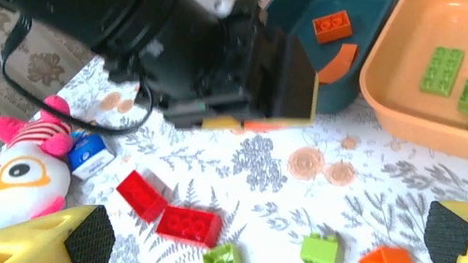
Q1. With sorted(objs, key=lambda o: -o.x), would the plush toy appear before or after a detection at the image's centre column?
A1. after

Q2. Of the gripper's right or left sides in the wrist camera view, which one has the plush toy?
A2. left

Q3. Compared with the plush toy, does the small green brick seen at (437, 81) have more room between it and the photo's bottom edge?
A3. yes

